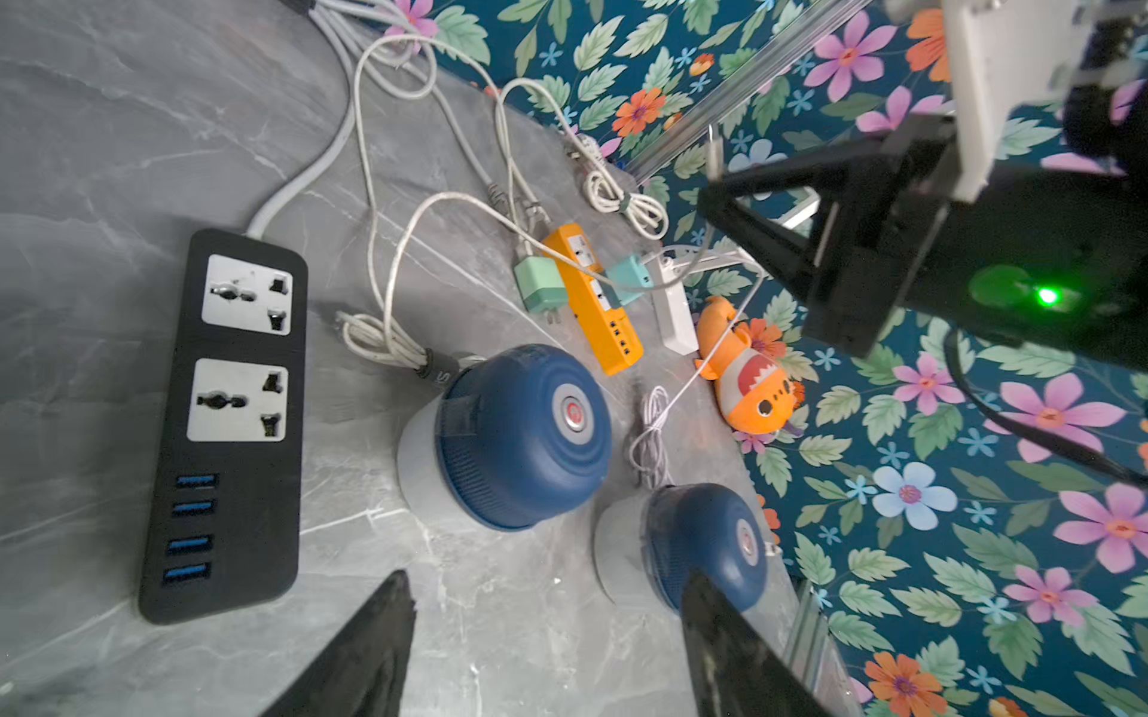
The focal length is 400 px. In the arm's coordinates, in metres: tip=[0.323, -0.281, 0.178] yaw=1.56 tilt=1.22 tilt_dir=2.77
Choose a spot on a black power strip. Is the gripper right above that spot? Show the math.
Black power strip: at (221, 554)
Going straight down, the gripper lands at: (319, 623)
Error right in the picture ≈ -0.051 m
Error up in the picture ≈ 0.017 m
Picture right, in the arm's axes = (cos(yaw), sin(yaw)) = (cos(1.56), sin(1.56)) = (0.011, 1.000)
Picture up, in the arm's axes = (-sin(yaw), cos(yaw)) = (-1.000, 0.011)
Move = error right · picture right + error up · picture up = -0.051 · (0.011, 1.000) + 0.017 · (-1.000, 0.011) = (-0.018, -0.051) m
Target = tip + move = (0.323, -0.281) + (-0.018, -0.051) = (0.305, -0.332) m
Length of the move = √((-0.018)² + (-0.051)²) = 0.054 m
Lined up (within 0.02 m)? 0.054 ≥ 0.02, so no
